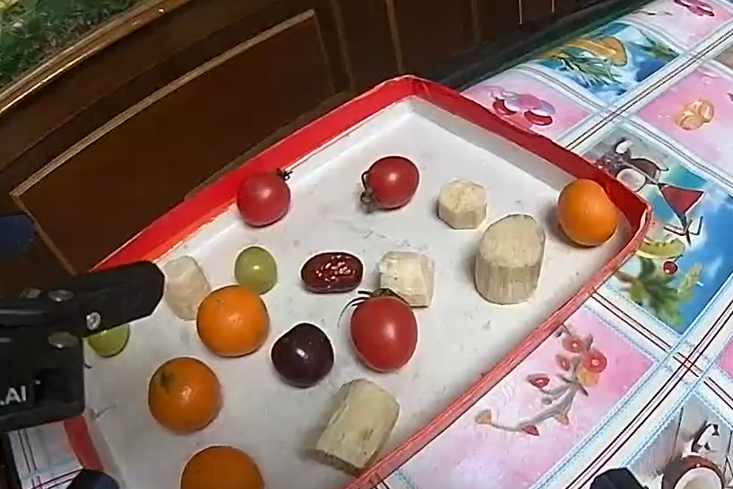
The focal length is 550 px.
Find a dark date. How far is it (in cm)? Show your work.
Position in the image: (335, 272)
Edge pixels: (300, 272), (363, 272)
Size in pixels = 363 - 300 = 63 px
Real size ≈ 3.2 cm
Distance from the camera = focal length × real size / size in pixels = 550 × 3.2 / 63 = 27.9 cm
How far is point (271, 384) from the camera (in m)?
0.261
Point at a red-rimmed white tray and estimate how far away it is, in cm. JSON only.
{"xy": [469, 340], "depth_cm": 25.5}
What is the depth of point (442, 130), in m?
0.350
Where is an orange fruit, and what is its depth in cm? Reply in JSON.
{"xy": [220, 486], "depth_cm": 20.6}
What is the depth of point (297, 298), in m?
0.291
